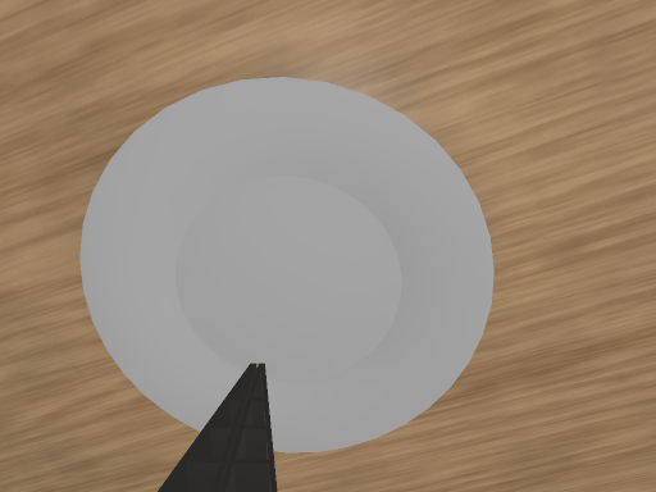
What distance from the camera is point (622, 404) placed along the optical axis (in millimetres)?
300

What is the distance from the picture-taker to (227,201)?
0.823 feet

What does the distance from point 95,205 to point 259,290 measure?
4.17 inches

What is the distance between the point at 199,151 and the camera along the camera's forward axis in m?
0.233

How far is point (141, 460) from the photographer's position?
0.330 m

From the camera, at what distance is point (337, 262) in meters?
0.263

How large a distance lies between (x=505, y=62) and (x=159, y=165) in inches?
7.64

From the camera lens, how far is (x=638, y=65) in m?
0.223

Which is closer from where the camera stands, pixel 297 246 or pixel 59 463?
pixel 297 246

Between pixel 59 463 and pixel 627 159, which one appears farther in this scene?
pixel 59 463

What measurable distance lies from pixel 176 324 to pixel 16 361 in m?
0.126

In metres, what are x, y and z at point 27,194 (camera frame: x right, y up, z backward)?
(-0.181, 0.031, -0.256)

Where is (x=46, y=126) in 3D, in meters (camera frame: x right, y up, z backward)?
(-0.159, 0.068, -0.242)

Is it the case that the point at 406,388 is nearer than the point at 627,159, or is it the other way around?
the point at 627,159

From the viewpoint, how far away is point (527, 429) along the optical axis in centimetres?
31.0

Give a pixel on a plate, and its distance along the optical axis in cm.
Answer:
(288, 260), 26.3 cm

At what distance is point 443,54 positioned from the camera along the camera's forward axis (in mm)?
224

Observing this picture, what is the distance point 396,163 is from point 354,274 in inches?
2.92
